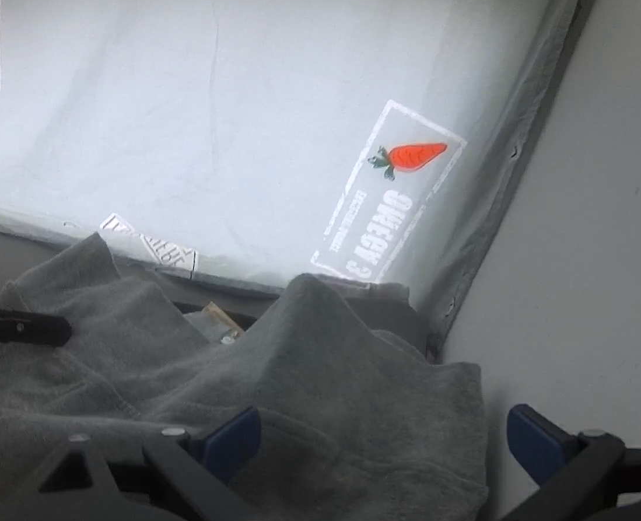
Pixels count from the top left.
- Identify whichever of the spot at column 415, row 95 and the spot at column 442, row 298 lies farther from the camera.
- the spot at column 442, row 298
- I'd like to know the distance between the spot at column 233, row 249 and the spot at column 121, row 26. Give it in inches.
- about 11.0in
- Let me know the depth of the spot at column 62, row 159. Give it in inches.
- about 17.2in
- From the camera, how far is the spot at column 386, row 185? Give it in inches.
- about 16.3in
